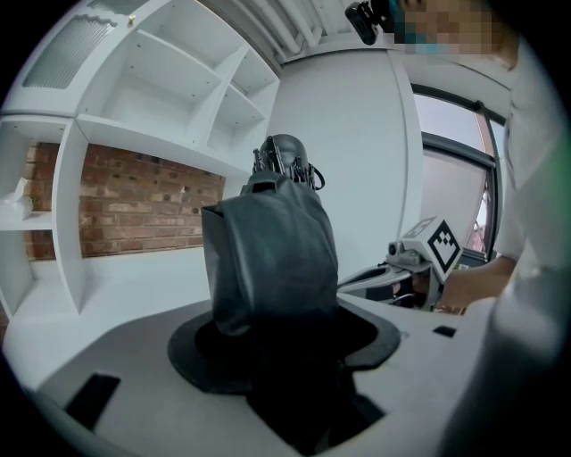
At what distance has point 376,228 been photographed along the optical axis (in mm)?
682

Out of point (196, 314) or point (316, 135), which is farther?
point (316, 135)

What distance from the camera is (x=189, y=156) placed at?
431mm

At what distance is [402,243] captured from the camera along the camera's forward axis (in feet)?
0.572

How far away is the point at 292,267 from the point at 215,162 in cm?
60.4

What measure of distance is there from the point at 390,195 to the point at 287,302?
0.862 metres

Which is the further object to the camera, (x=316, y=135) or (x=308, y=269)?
(x=316, y=135)

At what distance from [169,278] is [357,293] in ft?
2.257

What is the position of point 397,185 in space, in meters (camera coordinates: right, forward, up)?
(0.645, 0.619, 0.245)

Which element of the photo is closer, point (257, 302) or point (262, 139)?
point (257, 302)

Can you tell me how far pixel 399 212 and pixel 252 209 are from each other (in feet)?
2.833

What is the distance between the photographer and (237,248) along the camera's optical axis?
60 millimetres

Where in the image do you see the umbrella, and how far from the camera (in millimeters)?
(268, 260), 64 millimeters

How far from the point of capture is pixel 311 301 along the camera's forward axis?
7.0 cm

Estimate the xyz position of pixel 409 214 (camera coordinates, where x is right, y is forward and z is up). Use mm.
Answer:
(685, 585, 74)

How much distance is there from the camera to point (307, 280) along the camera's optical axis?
0.070m

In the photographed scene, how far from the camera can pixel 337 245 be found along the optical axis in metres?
0.789

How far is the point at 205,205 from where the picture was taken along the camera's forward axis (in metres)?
0.776
